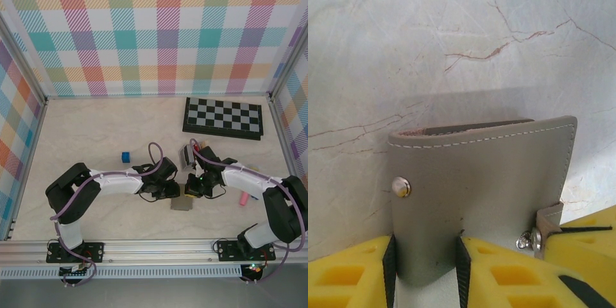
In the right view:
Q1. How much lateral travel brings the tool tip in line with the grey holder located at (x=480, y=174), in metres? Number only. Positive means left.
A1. -0.018

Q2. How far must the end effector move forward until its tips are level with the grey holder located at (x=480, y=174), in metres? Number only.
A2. 0.007

